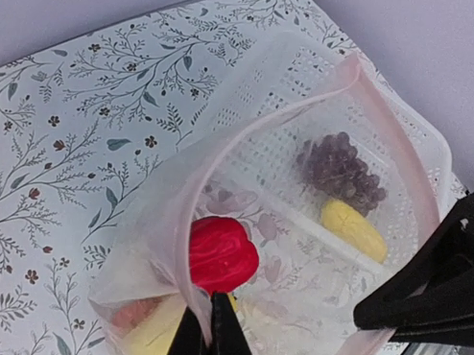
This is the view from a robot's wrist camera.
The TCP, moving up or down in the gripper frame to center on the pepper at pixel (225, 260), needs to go 11.8 centimetres down.
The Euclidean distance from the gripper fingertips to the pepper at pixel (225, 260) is 17.7 centimetres.
